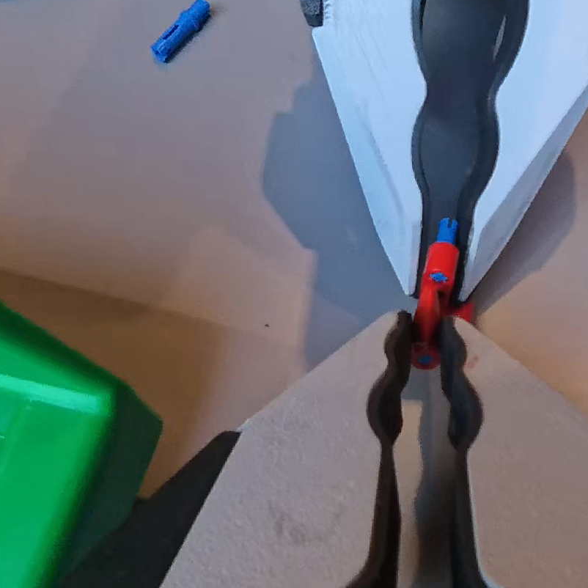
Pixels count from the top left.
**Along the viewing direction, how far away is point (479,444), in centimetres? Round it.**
9 centimetres

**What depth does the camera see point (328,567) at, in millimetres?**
70 millimetres

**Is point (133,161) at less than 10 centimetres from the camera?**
no

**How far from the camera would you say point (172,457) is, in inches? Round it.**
6 inches

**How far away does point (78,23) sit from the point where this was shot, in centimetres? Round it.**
22 centimetres

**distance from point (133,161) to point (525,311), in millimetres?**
122 millimetres

